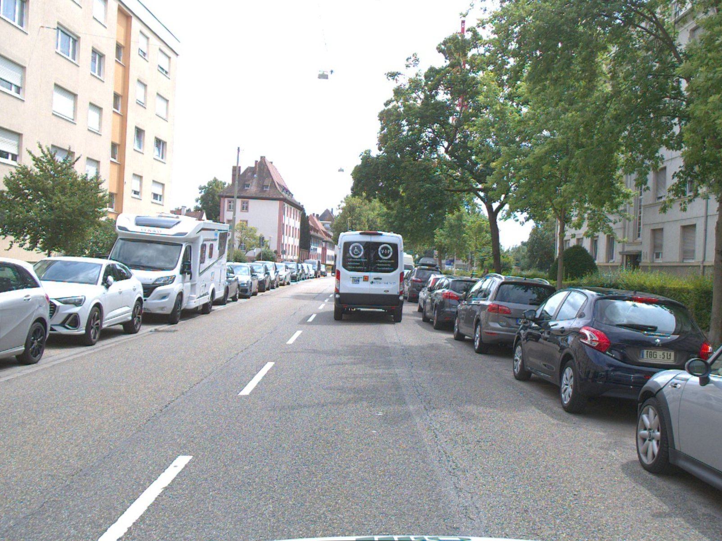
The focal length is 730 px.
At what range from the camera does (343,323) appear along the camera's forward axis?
19649mm

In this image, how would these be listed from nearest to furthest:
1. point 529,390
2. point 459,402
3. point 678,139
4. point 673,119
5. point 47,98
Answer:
point 459,402, point 529,390, point 678,139, point 673,119, point 47,98

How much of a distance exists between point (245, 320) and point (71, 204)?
10.1 m

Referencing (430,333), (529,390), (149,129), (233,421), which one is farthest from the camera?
(149,129)

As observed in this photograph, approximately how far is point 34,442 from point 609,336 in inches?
240

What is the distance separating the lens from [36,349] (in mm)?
11109

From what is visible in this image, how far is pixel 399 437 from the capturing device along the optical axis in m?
6.77

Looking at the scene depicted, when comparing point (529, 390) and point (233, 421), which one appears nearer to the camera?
point (233, 421)

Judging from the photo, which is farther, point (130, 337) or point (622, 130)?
point (130, 337)

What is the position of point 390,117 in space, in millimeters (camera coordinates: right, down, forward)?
(1528, -7569, 37717)

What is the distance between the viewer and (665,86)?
14.6 m

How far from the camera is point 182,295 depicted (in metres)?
19.6

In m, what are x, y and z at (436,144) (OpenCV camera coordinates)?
(3.99, -6.36, 38.30)

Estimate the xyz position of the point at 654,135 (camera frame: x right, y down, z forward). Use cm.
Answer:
(593, -260, 1459)

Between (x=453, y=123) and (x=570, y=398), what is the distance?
35.4 m

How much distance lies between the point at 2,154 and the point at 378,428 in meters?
31.2

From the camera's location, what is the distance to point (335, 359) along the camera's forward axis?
12.3m

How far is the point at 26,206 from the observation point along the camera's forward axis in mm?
27334

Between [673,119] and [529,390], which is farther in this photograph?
[673,119]

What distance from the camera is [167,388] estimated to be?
364 inches

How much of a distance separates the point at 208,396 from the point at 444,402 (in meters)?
2.80

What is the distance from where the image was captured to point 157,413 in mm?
7743

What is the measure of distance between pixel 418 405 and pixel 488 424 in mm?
992
